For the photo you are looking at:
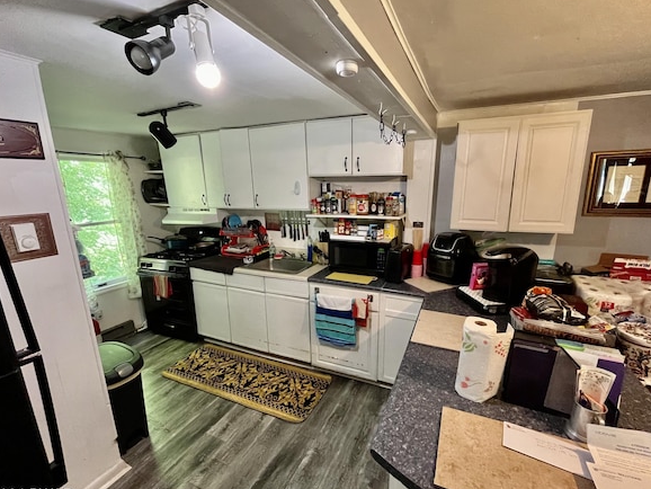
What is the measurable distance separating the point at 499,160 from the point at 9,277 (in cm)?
244

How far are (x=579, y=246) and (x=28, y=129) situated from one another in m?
3.30

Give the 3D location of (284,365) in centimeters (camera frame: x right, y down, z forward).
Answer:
(-38, 115, 264)

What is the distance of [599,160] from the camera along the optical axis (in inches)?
71.5

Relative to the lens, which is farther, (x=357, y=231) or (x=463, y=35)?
(x=357, y=231)

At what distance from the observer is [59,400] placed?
4.86 feet

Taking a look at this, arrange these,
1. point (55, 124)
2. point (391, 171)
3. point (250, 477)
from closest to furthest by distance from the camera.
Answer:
point (250, 477) → point (391, 171) → point (55, 124)

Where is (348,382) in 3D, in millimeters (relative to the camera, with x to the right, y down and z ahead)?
(214, 1212, 2415)

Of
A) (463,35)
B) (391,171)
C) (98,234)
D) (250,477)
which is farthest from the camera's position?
(98,234)

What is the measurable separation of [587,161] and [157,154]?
436 cm

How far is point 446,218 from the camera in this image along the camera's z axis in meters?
2.33

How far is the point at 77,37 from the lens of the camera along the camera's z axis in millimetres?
1184

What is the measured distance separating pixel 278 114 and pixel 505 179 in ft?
5.85

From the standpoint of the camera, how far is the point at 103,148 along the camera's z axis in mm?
3151

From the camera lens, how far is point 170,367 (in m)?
2.70

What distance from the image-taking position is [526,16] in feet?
3.16

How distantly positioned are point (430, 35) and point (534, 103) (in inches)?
52.2

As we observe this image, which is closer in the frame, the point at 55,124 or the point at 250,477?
the point at 250,477

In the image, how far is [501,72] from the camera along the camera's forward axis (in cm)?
144

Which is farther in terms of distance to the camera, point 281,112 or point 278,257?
point 278,257

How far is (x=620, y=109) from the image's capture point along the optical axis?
5.66ft

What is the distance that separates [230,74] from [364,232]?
4.76ft

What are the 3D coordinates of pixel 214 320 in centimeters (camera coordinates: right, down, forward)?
(-115, 80, 299)
